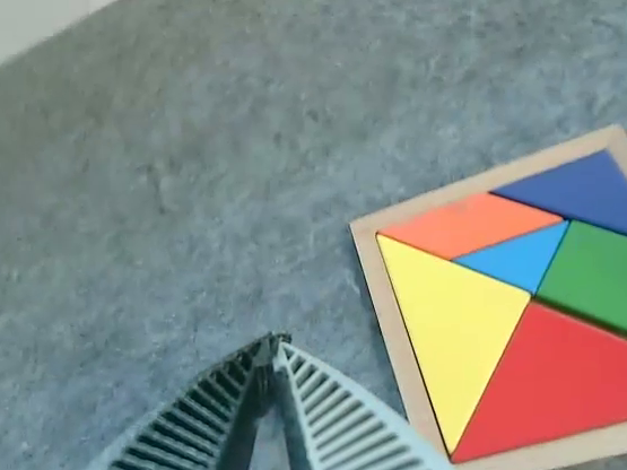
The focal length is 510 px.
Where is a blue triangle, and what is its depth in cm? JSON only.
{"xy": [520, 260], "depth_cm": 20.6}
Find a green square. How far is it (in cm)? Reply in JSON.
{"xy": [595, 279], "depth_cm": 19.3}
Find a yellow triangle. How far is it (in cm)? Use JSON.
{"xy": [460, 313], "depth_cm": 20.8}
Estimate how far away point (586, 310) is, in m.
0.190
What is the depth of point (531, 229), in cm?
20.9
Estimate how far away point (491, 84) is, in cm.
25.3
